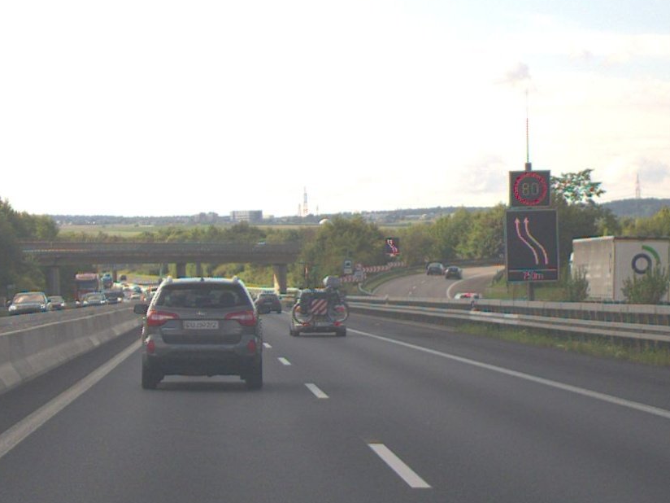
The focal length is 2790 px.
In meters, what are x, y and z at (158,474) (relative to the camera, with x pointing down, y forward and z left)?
(1.82, 22.91, 1.45)

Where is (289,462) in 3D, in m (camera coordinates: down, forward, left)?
(1.84, 24.33, 0.40)

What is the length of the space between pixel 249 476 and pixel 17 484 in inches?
83.3

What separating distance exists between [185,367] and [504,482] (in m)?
19.7

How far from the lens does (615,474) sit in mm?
23010

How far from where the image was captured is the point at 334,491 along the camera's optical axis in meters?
21.0

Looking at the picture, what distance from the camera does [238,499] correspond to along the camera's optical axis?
19.9 m

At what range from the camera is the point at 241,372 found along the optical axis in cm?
4095

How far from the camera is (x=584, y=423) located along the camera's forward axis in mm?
30807

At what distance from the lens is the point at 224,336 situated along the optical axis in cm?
4052

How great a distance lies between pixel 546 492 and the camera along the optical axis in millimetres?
20997

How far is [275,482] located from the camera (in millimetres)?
21923

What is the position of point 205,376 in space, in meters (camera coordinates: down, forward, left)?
(1.83, 41.10, 1.91)

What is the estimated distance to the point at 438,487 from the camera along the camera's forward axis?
70.0 feet
